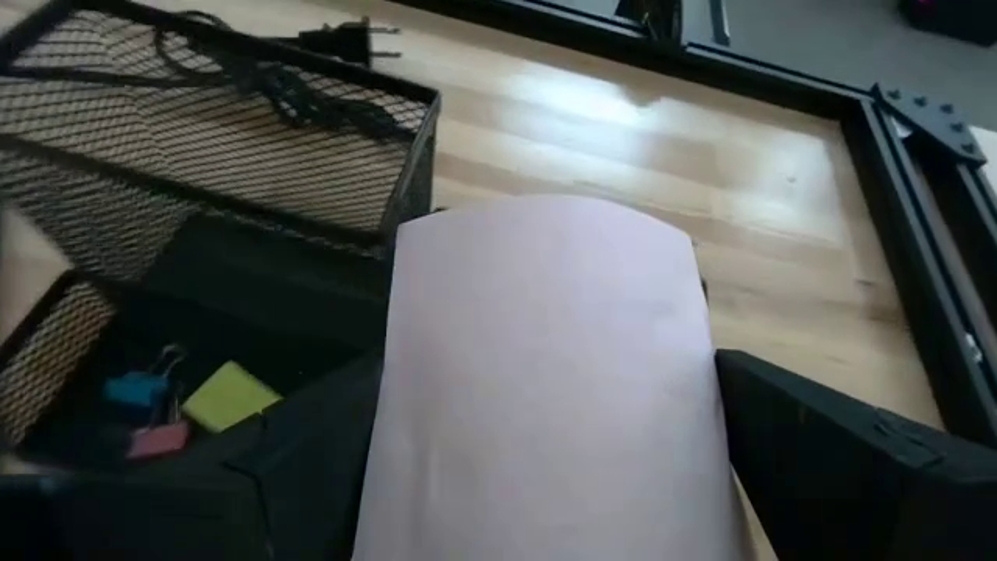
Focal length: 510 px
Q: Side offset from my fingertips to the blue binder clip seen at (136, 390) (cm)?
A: left: 14.4
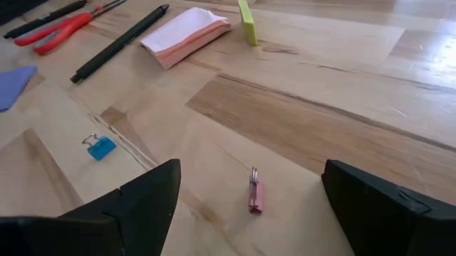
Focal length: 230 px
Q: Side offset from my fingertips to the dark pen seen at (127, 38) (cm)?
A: left: 12.8
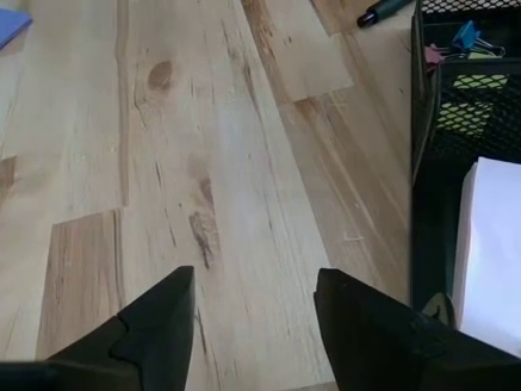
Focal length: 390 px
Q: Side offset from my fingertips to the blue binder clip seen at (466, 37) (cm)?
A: right: 11.6
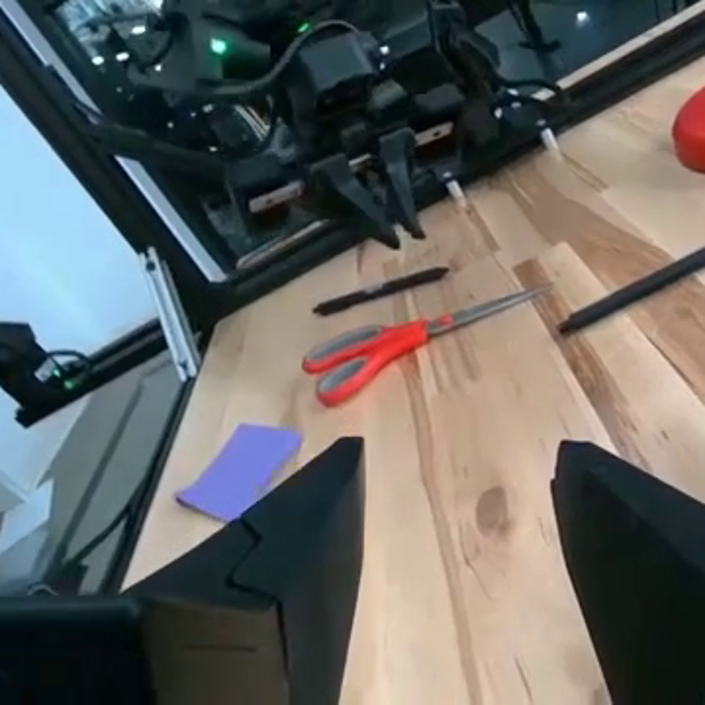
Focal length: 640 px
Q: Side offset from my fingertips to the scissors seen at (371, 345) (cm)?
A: left: 3.8
